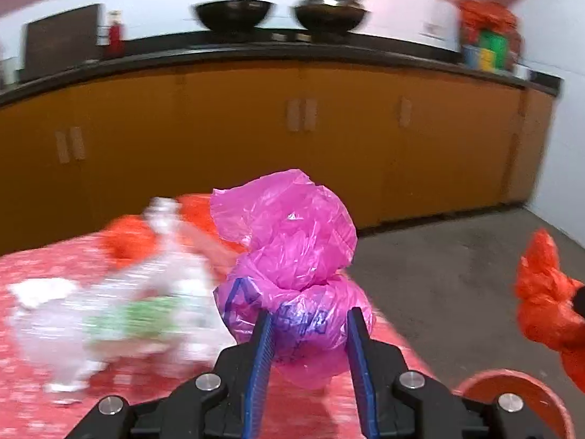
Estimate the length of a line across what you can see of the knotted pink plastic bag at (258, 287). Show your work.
True size ≈ 5.3 cm
Edge pixels: (215, 297), (338, 271)
Size in pixels = √((338 - 215)² + (297 - 271)²) = 126 px
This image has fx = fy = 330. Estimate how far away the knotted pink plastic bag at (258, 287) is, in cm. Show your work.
Distance = focal length · true size / size in pixels = 330 · 5.3 / 126 = 13.9 cm
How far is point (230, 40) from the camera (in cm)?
106.0
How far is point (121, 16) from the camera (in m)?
1.034
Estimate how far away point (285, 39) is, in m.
1.035
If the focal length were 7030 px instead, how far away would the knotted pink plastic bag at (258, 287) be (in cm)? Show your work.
Distance = focal length · true size / size in pixels = 7030 · 5.3 / 126 = 295.7 cm
